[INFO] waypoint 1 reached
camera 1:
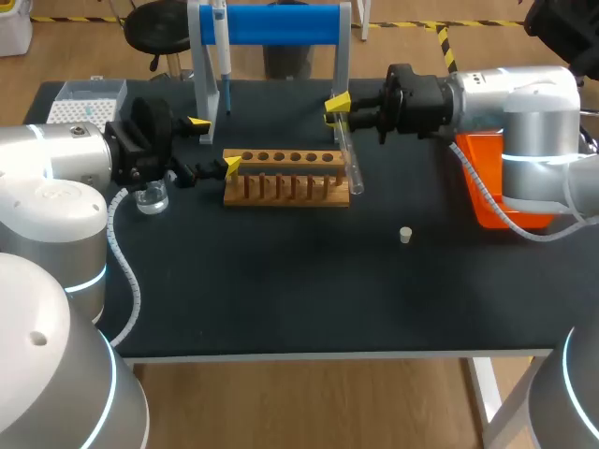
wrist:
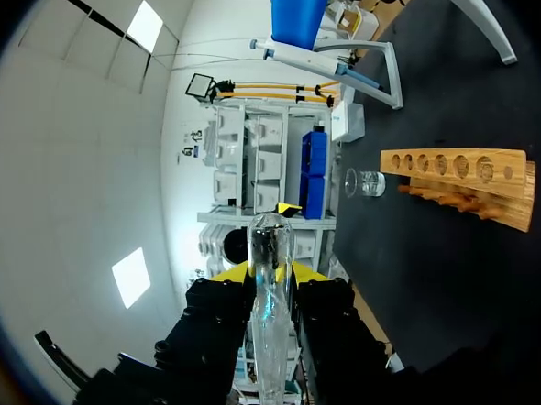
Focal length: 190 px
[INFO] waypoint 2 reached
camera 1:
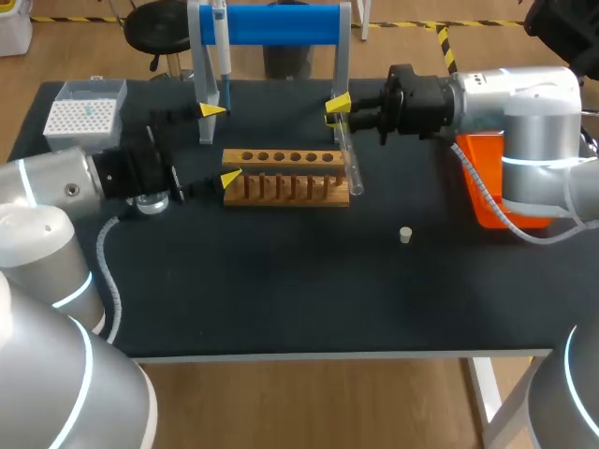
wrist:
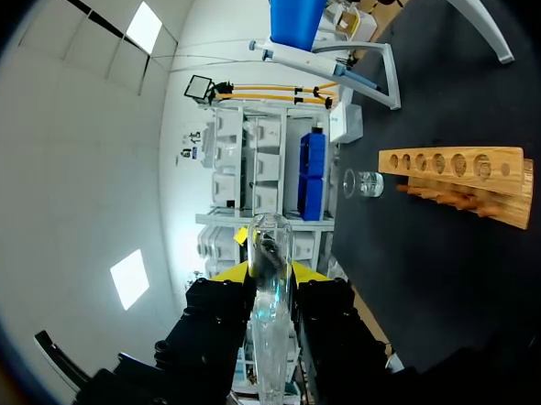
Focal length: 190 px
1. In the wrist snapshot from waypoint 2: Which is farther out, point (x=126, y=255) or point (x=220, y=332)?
point (x=126, y=255)
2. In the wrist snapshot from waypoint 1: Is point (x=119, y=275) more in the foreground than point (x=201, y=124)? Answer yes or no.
yes
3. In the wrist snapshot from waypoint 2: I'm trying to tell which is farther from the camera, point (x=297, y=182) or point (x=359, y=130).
point (x=297, y=182)
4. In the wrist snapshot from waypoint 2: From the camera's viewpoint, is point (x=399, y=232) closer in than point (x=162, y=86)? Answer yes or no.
yes
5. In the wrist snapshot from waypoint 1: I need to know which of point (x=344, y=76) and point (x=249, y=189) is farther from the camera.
point (x=249, y=189)
